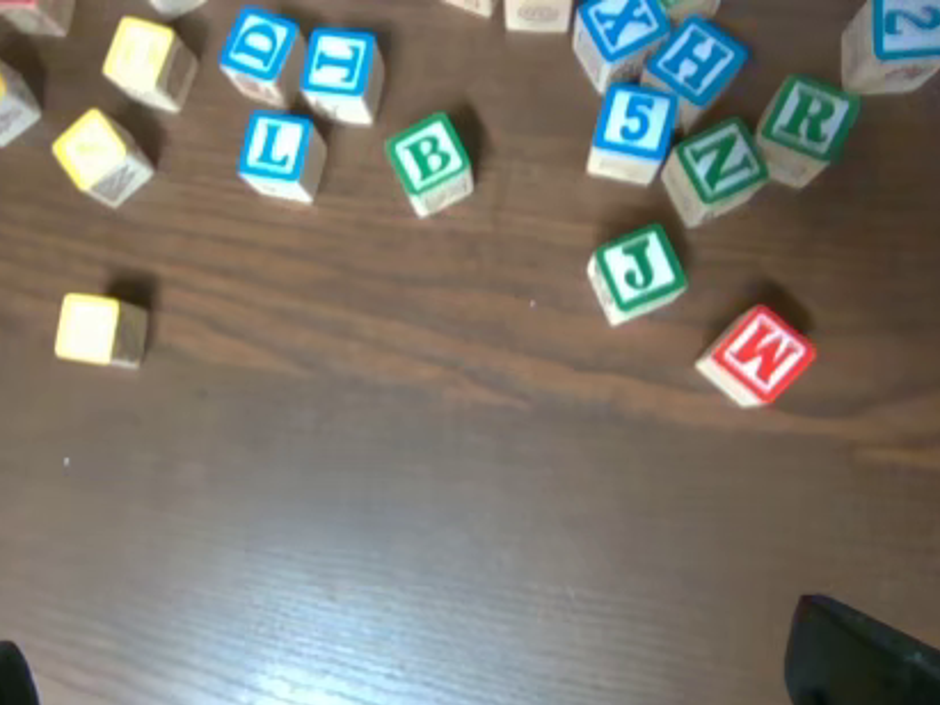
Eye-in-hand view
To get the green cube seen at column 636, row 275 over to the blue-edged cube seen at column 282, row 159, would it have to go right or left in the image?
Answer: Left.
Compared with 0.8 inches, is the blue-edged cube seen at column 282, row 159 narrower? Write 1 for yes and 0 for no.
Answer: 0
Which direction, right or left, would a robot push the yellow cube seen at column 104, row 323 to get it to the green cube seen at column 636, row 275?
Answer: Right.
